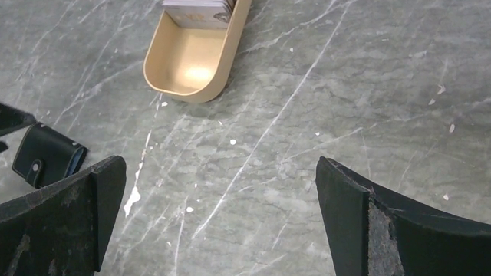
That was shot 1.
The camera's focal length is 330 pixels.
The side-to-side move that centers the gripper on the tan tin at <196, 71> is 4.2 centimetres left.
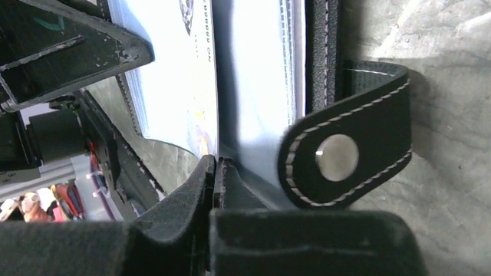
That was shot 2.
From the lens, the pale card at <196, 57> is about 14.5 centimetres away.
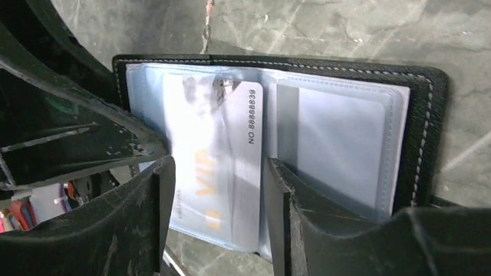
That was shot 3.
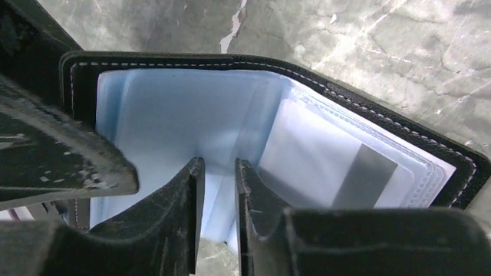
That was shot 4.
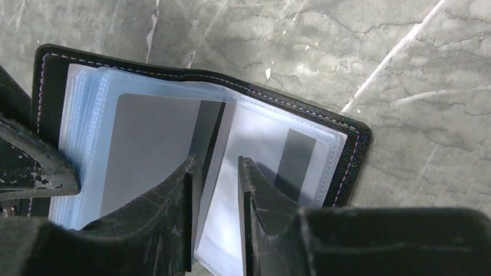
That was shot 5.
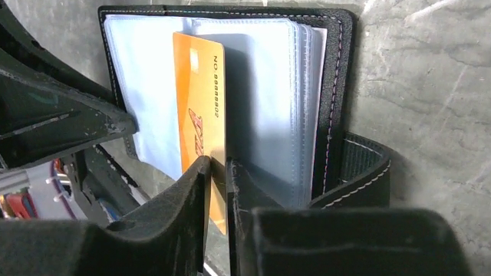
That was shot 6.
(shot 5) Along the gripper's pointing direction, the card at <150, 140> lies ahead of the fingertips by 0.8 centimetres.
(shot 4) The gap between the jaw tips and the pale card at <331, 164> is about 4.8 centimetres.
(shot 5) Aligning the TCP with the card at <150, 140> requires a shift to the left.
